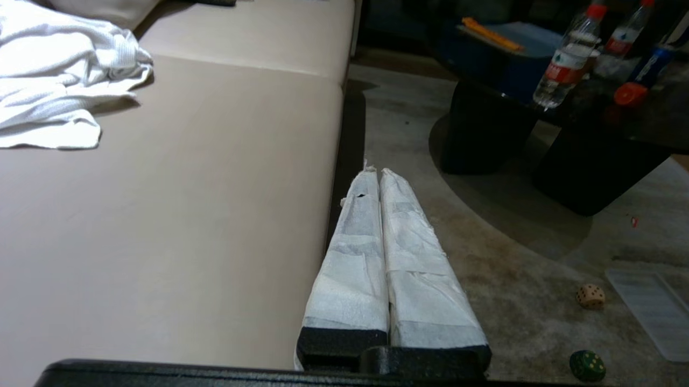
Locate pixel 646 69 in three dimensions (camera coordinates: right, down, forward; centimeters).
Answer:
(84.3, -37.8, 97.3)

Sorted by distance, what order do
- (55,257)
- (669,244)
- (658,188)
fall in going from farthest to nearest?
1. (658,188)
2. (669,244)
3. (55,257)

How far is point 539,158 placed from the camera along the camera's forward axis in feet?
4.880

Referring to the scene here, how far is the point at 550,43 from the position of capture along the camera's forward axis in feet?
4.122

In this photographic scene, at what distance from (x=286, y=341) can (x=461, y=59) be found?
92.8 cm

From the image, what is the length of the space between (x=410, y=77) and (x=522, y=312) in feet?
4.934

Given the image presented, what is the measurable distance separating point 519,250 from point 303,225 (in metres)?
0.881

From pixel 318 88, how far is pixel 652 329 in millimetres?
1065

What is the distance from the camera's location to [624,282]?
3.406ft

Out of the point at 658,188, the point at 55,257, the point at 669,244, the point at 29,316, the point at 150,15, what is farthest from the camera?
the point at 658,188

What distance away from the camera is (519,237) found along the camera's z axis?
1.119 m

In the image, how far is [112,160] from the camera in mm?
455

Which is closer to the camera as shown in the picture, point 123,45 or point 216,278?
point 216,278

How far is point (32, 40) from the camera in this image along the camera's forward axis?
1.826ft

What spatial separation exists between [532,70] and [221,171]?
3.145ft

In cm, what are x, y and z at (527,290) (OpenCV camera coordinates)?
(50.0, 24.3, 96.3)

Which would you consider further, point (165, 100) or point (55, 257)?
point (165, 100)

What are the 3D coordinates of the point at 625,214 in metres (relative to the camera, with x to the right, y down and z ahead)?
(1.058, 0.042, 1.312)

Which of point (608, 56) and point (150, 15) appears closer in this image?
point (150, 15)

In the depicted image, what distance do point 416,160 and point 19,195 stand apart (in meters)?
1.183

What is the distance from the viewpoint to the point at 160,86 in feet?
2.056

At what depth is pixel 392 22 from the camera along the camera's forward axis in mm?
2172

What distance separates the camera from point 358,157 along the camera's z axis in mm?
1322
